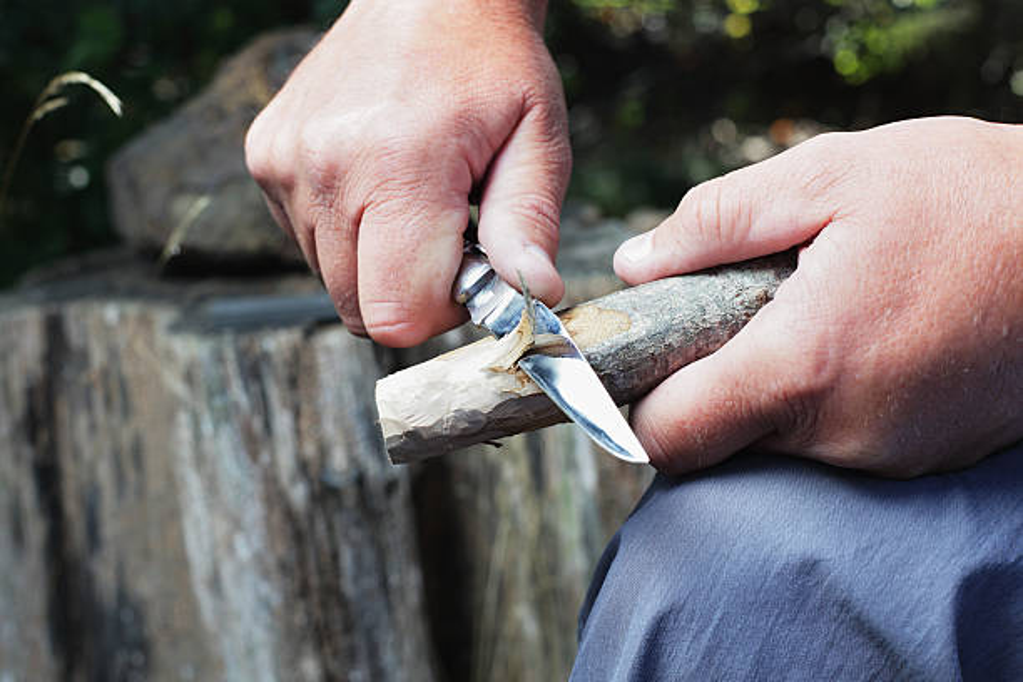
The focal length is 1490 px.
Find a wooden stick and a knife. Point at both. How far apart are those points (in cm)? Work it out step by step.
Wooden stick: at (604, 338), depth: about 46.3 cm
Knife: at (547, 355), depth: about 45.5 cm
Gap in the image plane: about 1.9 cm
Depth gap = 46.3 - 45.5 = 0.8 cm
Distance = sqrt(gap in the image plane^2 + depth gap^2) = sqrt(1.9^2 + 0.8^2) = 2.1 cm
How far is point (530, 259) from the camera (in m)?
0.498
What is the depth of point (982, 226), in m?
0.434
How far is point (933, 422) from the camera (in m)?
0.437
